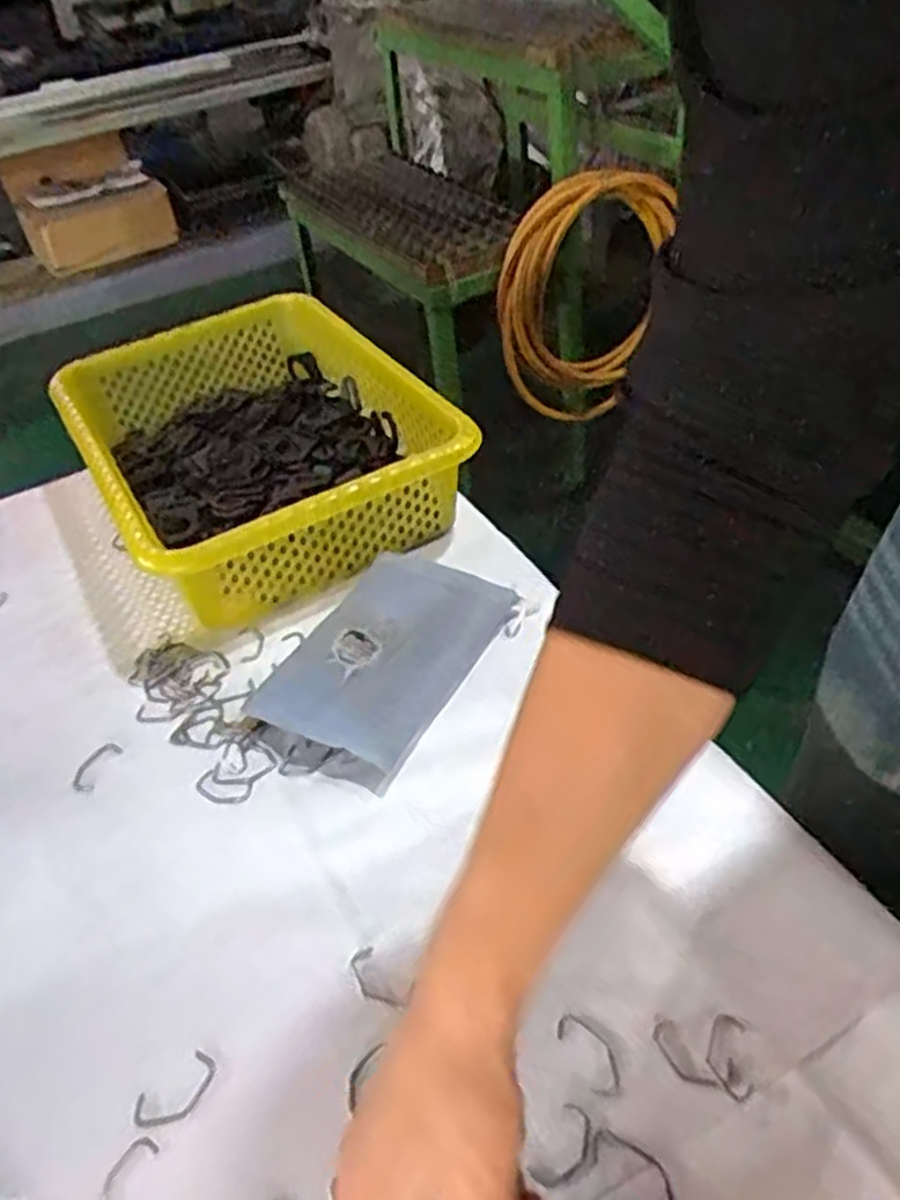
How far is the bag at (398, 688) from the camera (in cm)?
56.0
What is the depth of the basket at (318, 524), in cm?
71.6
